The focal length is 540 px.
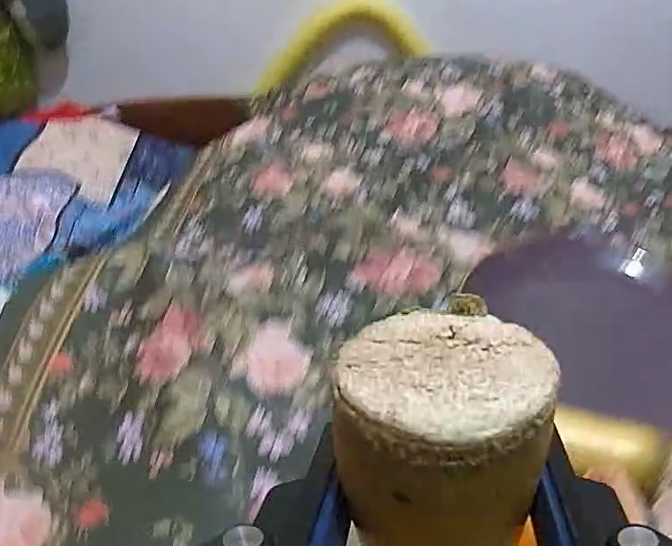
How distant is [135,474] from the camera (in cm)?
24.6

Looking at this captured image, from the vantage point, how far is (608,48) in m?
1.370

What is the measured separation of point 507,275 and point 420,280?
61 mm

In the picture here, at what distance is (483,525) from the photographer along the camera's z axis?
83 millimetres

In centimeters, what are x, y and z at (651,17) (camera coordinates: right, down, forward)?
(89.2, -78.7, 128.4)

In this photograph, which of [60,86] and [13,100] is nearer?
[13,100]

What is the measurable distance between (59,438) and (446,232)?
1.086 ft

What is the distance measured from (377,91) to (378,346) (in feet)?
1.987

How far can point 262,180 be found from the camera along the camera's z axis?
548 mm

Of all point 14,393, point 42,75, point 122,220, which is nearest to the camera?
point 14,393

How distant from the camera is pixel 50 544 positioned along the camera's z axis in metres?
0.221

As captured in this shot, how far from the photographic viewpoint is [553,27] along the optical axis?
1.354 meters

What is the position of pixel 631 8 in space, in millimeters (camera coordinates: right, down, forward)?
(820, -797, 1277)

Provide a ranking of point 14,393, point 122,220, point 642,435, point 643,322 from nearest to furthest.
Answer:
point 642,435 → point 14,393 → point 643,322 → point 122,220

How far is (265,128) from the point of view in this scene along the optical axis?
659 mm

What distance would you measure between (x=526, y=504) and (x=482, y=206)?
41.9cm

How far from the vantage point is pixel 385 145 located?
578 millimetres

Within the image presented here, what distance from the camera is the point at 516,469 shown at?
0.253 feet

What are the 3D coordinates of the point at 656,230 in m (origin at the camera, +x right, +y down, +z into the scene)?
(0.298, -0.044, 0.445)

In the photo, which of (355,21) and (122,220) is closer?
(122,220)

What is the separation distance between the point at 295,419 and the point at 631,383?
0.670 ft

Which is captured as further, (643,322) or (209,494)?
(643,322)

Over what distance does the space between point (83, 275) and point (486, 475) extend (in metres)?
0.372
